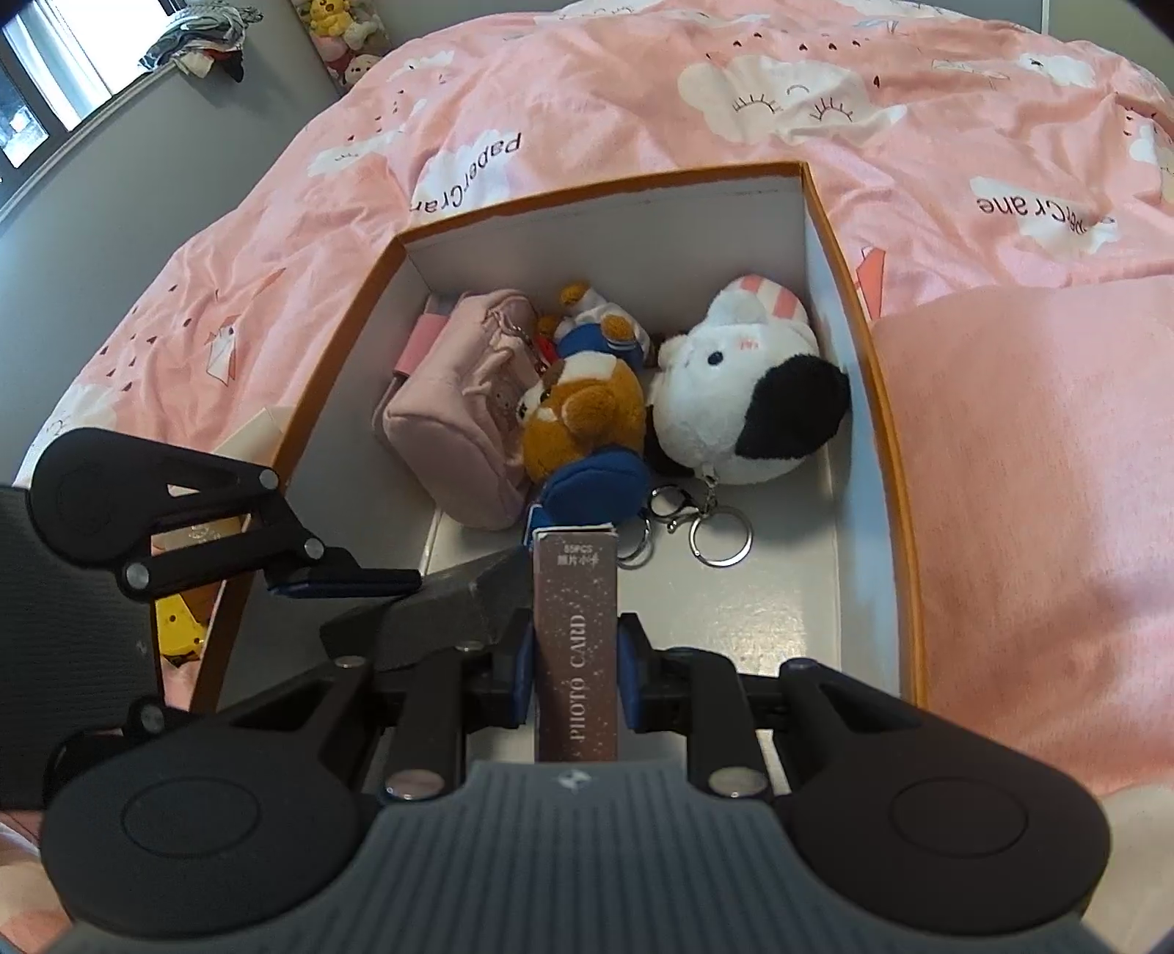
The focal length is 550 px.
**Question:** So between the black ear at pixel (800,398) and the pink pouch at pixel (454,425), which one is the smaller item in reality?
Options: the pink pouch | the black ear
**Answer:** the black ear

**Question:** If someone dragged the glittery brown photo card box at pixel (572,561) to the storage box at pixel (825,584), would that drag bring the object closer to the camera or farther from it?
Options: farther | closer
**Answer:** farther

**Question:** Express, in the camera's frame, the shift needed to bring the storage box at pixel (825,584) to the location of the pink pouch at pixel (454,425): left/right, up/down, forward/back.
Options: left by 157 mm / up by 67 mm / back by 3 mm | right by 157 mm / up by 67 mm / back by 3 mm | left by 157 mm / down by 67 mm / back by 3 mm | right by 157 mm / down by 67 mm / back by 3 mm
**Answer:** left by 157 mm / up by 67 mm / back by 3 mm

